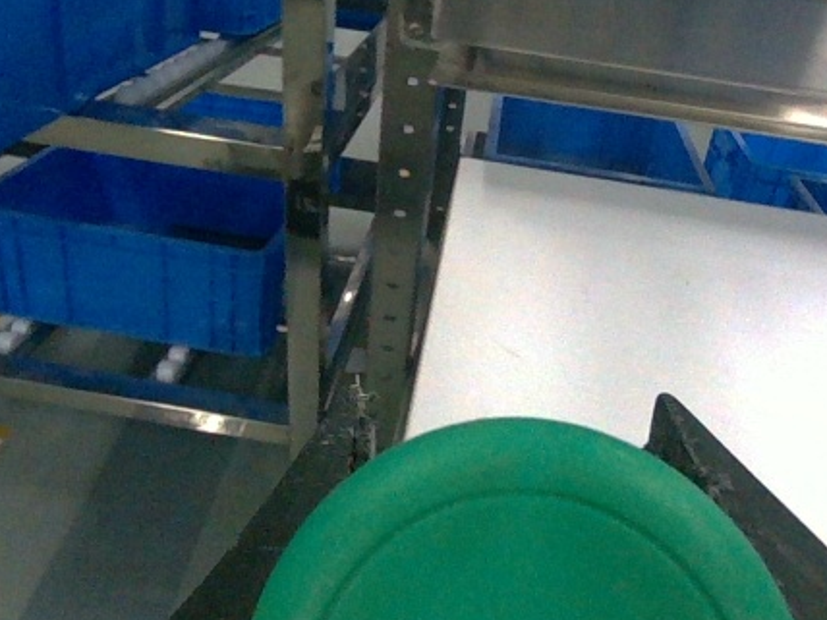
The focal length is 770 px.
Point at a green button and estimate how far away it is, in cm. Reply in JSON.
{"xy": [528, 582], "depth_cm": 6.2}
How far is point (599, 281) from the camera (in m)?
0.53
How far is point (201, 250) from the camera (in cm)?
99.9
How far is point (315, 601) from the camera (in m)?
0.07
